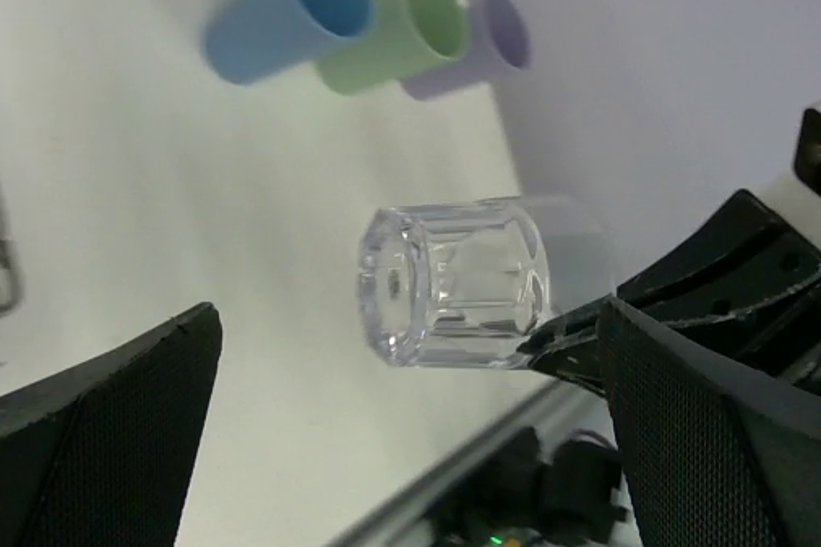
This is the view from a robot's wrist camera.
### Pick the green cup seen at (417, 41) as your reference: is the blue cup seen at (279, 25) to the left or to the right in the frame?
left

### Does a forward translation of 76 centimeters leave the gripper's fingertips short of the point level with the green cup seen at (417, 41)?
no

